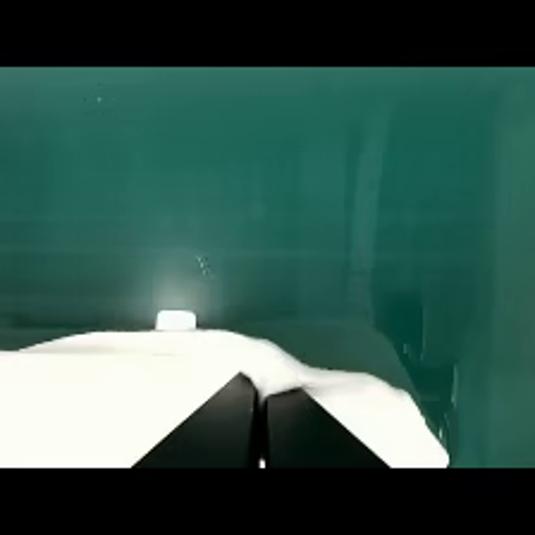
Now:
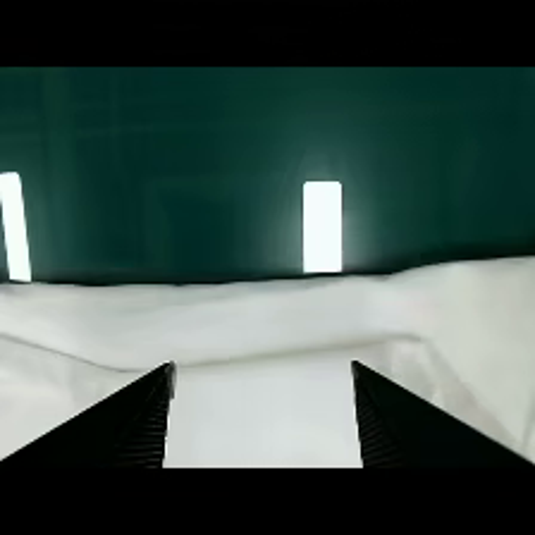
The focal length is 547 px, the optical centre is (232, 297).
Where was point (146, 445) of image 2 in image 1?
on the gripper
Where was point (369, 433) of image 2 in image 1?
on the gripper
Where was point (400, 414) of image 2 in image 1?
on the gripper
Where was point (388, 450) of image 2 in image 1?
on the gripper
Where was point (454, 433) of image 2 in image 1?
on the gripper
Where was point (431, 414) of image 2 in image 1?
on the gripper
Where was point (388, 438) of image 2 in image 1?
on the gripper
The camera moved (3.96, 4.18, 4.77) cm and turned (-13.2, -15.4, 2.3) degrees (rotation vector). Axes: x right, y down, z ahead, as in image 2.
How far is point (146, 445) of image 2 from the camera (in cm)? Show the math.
Same point in image 1: it moves with the camera, so can't triangulate
Depth by eye ≈ 14.1 cm
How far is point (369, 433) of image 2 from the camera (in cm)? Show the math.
Same point in image 1: it moves with the camera, so can't triangulate
Depth by eye ≈ 14.8 cm
